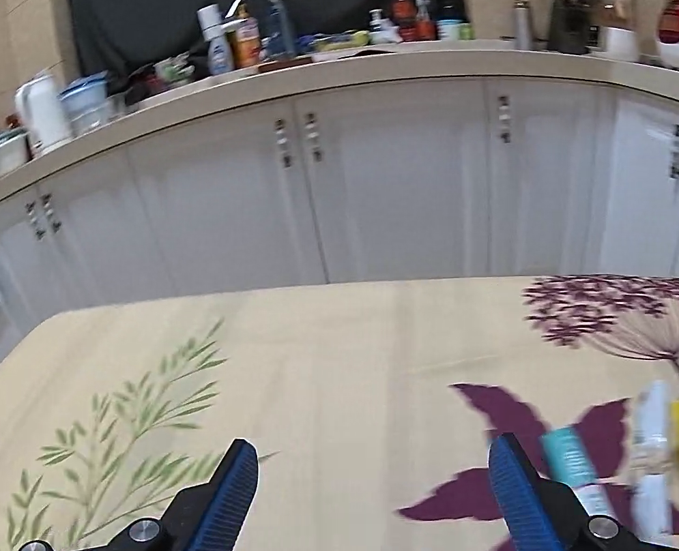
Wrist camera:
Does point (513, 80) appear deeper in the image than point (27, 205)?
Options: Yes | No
No
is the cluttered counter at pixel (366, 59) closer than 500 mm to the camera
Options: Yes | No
No
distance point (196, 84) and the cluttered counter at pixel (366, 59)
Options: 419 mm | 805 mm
805 mm
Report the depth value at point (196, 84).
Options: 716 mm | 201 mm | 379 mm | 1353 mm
1353 mm
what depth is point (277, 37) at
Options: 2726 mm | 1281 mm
1281 mm
